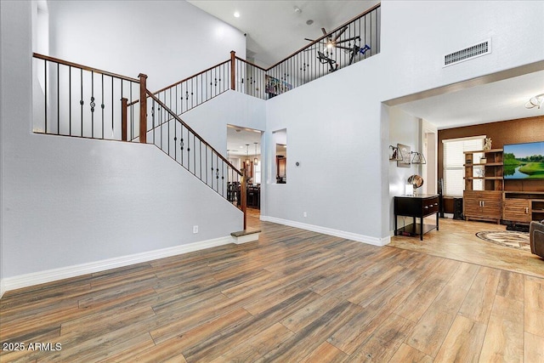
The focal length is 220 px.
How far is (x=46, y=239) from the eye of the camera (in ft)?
8.79

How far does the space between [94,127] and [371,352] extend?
629cm

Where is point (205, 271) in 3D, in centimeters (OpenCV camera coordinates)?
(-89, 121, 298)

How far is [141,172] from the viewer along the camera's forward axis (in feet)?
10.8

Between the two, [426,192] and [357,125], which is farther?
[426,192]

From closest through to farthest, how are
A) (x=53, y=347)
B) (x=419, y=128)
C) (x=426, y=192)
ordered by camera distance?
1. (x=53, y=347)
2. (x=419, y=128)
3. (x=426, y=192)

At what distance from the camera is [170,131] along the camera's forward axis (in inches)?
207

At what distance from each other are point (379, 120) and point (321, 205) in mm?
2103

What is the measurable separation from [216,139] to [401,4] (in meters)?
4.38

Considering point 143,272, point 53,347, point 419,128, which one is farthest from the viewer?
point 419,128

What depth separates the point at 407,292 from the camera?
2455 mm

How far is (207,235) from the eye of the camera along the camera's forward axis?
3988 millimetres

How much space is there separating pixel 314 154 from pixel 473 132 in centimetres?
538

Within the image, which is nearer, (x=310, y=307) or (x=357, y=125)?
(x=310, y=307)

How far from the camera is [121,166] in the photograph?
316 centimetres

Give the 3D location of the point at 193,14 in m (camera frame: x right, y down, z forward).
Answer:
(-2.20, -4.68, 6.23)

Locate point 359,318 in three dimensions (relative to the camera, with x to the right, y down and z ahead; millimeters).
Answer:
(790, 1229, 2002)

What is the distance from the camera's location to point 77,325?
1899mm

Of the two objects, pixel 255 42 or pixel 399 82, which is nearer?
pixel 399 82

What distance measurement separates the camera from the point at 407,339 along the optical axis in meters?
1.74

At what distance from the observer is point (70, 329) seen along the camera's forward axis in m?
1.85

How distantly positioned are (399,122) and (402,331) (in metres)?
4.52

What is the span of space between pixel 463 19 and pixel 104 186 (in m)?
5.46
